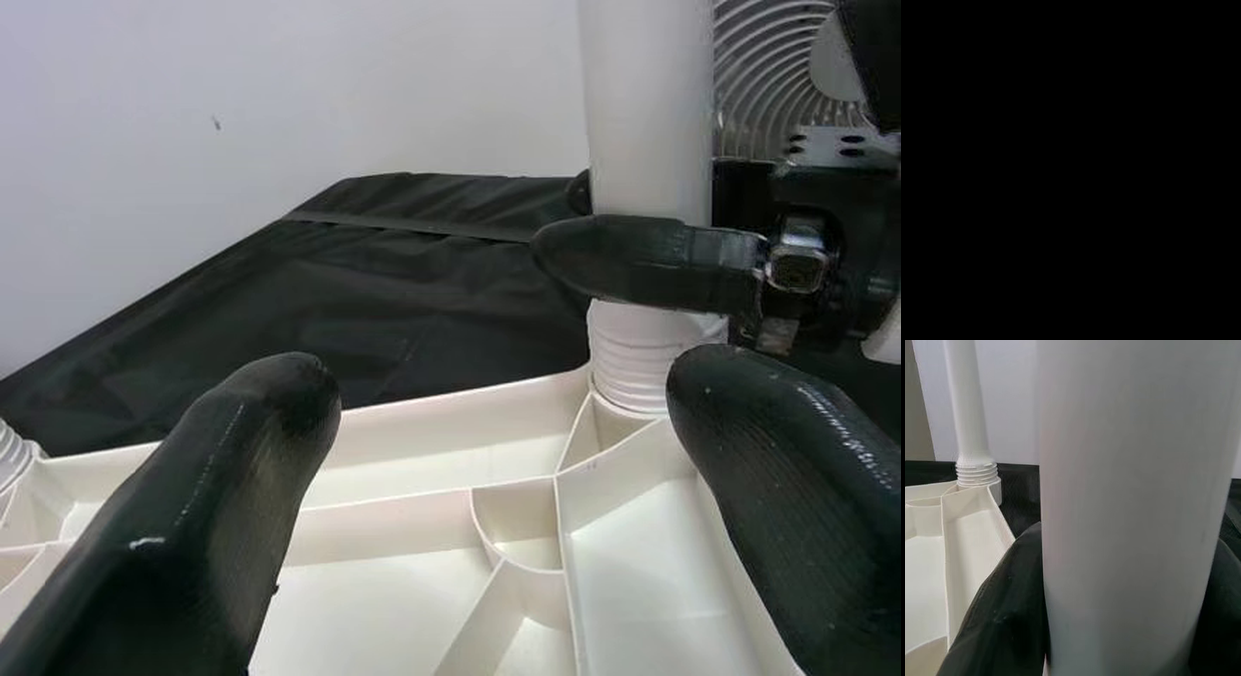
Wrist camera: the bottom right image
Prompt: What is the depth value of the spot at pixel (x=996, y=374)?
1: 51 cm
2: 24 cm
Response: 1: 51 cm

Prompt: Depth estimate for the spot at pixel (x=975, y=572), please.
1: 39 cm
2: 69 cm
3: 22 cm
4: 122 cm
Response: 3: 22 cm

Prompt: What's the distance to the spot at pixel (x=1240, y=524) from the camera position?
1: 61 cm
2: 29 cm
Response: 2: 29 cm

